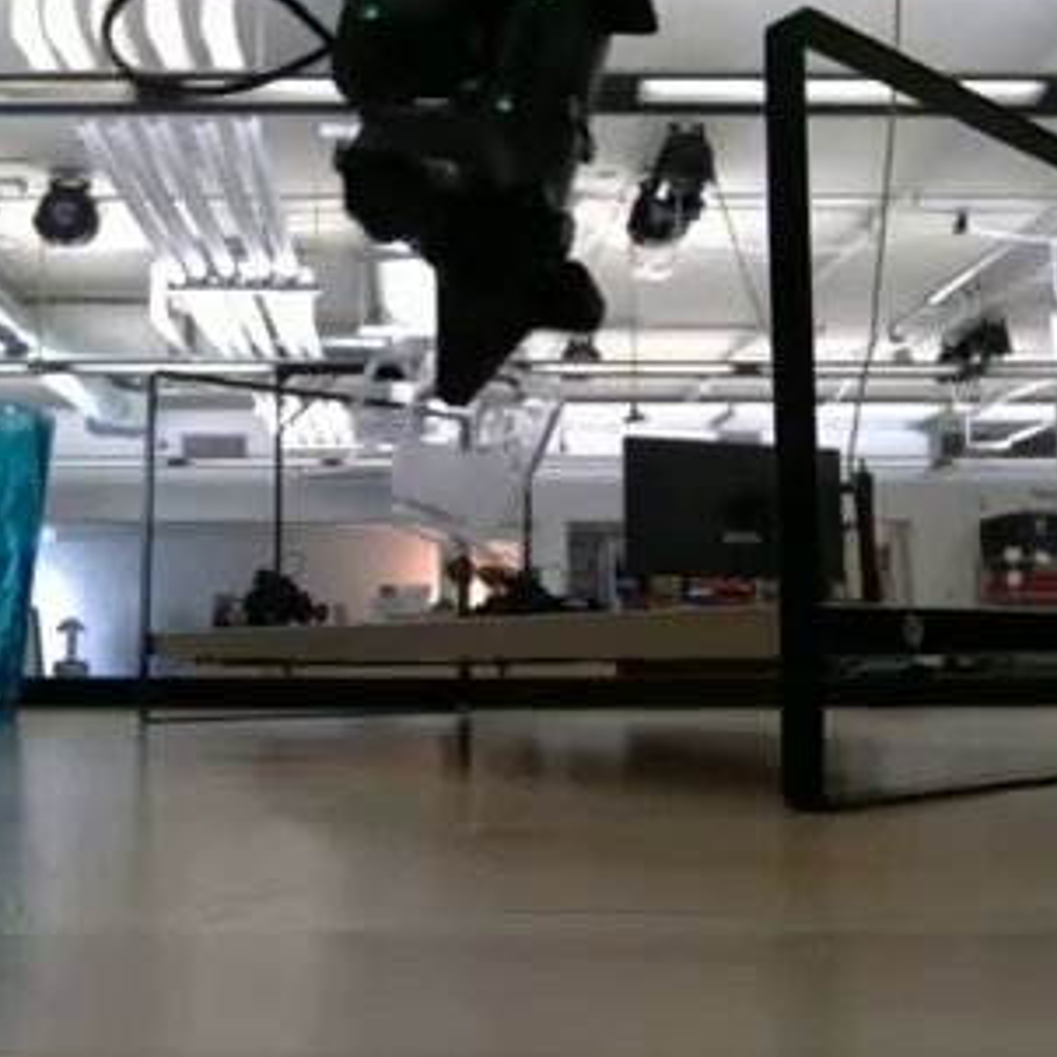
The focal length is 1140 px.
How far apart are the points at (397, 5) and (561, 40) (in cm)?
8.7
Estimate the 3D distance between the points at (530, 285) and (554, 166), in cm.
5.4
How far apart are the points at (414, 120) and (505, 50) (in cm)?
10.0
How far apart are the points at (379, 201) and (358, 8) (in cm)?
9.8
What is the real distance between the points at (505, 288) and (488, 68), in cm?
11.2
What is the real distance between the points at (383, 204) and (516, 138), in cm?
7.7
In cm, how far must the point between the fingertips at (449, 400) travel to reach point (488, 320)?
4.1
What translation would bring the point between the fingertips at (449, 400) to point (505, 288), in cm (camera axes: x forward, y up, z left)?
-2.2, 4.7, -2.4
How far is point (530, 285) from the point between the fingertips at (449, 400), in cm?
6.7
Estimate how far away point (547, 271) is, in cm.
56.8
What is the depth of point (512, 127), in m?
0.518
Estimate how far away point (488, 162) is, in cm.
45.0
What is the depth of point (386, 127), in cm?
46.4
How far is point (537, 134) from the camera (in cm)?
51.8
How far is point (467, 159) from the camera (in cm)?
44.8
